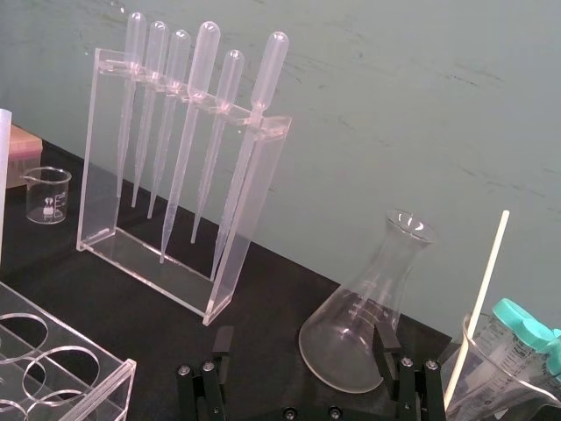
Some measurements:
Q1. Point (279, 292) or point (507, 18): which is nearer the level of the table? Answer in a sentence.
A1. It's point (279, 292).

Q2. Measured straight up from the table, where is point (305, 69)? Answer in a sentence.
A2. Its height is 8.1 inches.

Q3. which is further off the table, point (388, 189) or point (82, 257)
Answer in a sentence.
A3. It's point (388, 189).

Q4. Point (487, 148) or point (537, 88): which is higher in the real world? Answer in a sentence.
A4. Point (537, 88) is higher.

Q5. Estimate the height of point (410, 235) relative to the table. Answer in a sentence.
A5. Its height is 5.6 inches.

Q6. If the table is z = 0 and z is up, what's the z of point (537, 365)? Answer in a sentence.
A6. It's 3.8 inches up.

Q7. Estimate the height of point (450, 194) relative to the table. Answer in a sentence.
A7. Its height is 4.0 inches.

